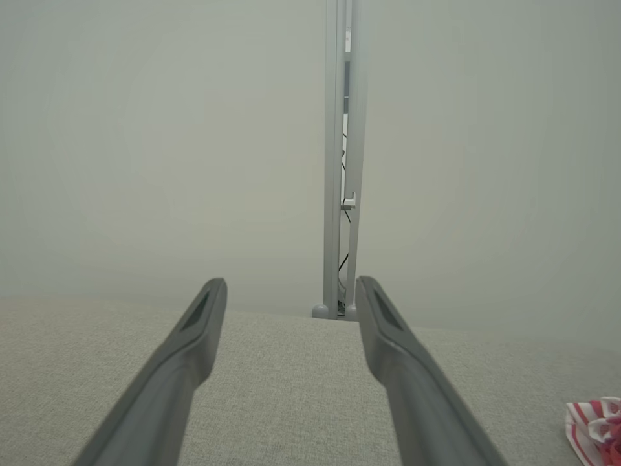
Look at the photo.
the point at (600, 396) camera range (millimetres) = 306
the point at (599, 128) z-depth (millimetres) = 544
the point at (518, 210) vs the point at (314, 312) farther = point at (314, 312)
